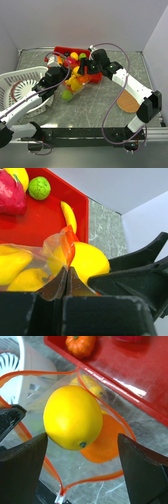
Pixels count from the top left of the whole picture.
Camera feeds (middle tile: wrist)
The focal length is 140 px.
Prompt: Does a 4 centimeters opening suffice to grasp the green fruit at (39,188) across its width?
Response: no

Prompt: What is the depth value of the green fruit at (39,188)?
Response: 41.3 centimeters

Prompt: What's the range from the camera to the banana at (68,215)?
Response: 49.9 centimeters

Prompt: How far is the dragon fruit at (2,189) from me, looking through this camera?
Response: 30.7 centimeters

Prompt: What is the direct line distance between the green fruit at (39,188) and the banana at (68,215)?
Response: 13.5 centimeters

